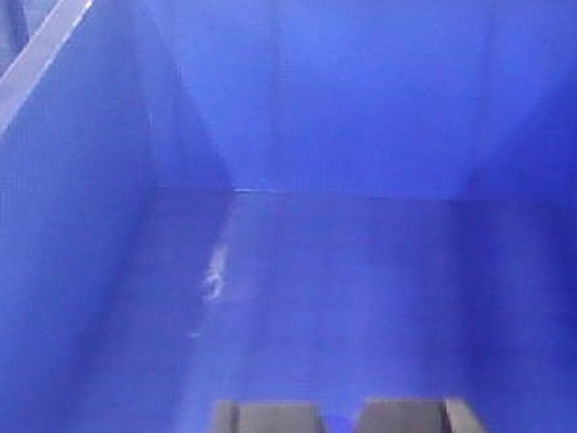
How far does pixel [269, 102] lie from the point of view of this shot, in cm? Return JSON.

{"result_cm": 61.9}

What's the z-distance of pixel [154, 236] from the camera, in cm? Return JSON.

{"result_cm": 61.7}

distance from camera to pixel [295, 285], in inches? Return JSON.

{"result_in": 22.7}

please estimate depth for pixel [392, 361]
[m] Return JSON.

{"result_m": 0.522}

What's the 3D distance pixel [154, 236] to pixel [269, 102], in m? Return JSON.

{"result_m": 0.112}

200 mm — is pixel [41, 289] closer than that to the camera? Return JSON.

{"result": false}

